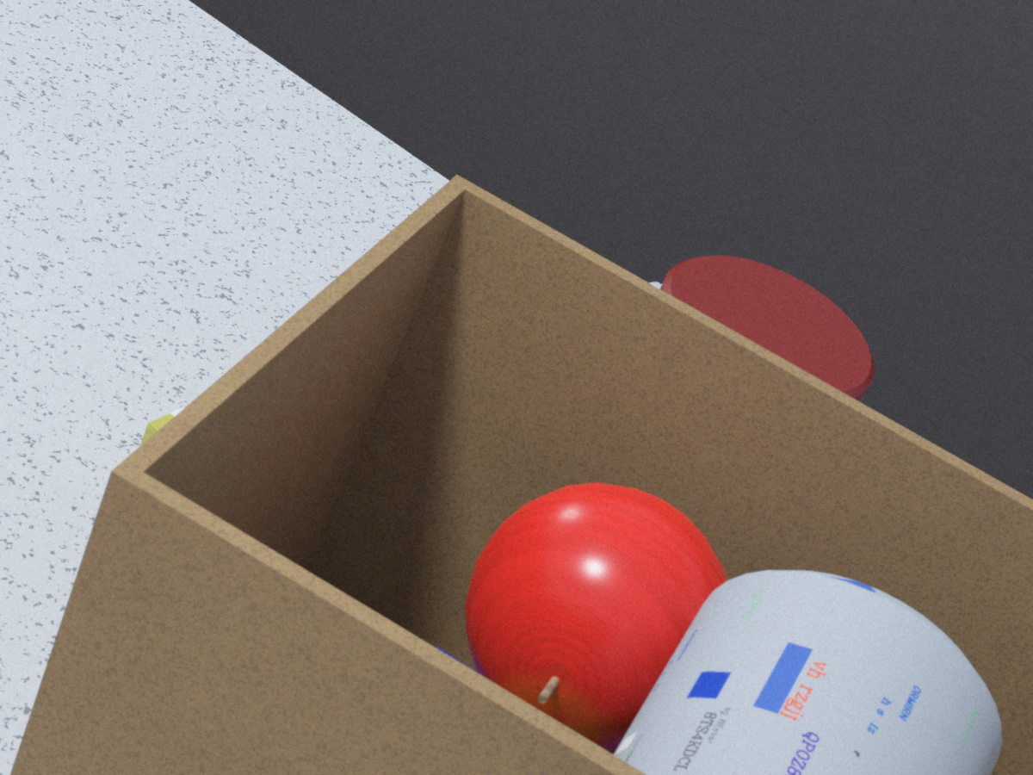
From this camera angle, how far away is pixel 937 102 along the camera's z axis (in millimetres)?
1164

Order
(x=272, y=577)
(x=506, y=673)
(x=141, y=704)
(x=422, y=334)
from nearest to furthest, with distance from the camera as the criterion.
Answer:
(x=272, y=577)
(x=141, y=704)
(x=506, y=673)
(x=422, y=334)

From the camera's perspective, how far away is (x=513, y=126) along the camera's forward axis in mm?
1312

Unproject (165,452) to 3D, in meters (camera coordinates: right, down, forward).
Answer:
(-0.083, 0.015, 0.514)

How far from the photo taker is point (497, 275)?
669mm

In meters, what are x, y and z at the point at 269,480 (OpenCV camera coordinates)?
(-0.072, 0.027, 0.627)

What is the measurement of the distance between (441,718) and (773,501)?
0.658 feet

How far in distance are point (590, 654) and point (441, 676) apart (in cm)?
11.1

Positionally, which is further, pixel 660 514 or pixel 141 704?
pixel 660 514

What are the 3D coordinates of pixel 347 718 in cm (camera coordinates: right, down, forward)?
(-4.0, 7.8, 50.6)

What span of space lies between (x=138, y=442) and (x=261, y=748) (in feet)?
0.92

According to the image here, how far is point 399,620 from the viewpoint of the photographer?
744 mm

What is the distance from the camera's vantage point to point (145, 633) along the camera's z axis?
51.9cm

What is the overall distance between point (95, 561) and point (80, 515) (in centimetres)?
23.1

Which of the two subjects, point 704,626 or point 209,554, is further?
point 704,626

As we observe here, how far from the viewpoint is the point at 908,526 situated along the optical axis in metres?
0.65

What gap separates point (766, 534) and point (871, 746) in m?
0.16

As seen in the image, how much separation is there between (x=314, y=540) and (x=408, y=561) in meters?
0.03

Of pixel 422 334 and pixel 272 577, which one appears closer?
pixel 272 577

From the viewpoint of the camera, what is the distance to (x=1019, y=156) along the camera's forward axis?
115.0cm

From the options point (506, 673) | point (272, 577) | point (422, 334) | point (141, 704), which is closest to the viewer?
point (272, 577)

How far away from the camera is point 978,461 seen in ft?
4.02

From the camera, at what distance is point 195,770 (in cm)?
53.3
